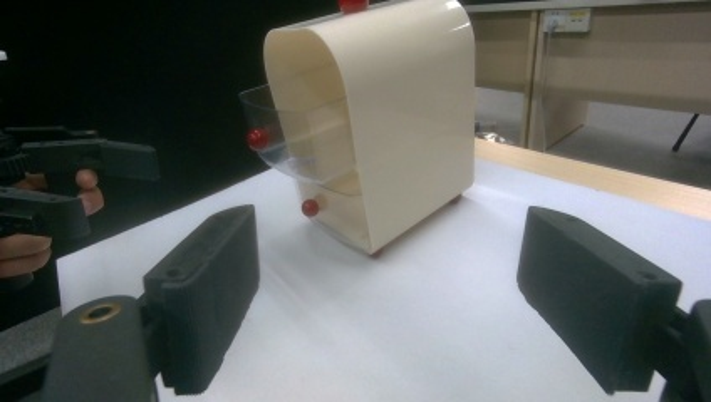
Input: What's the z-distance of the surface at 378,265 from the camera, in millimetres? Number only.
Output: 352
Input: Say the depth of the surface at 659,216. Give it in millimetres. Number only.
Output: 350
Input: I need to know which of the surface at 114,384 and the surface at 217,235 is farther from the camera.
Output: surface at 217,235
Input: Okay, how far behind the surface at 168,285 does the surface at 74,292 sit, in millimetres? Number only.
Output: 322
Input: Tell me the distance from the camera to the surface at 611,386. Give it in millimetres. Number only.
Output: 72
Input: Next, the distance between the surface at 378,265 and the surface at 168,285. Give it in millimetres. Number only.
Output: 299
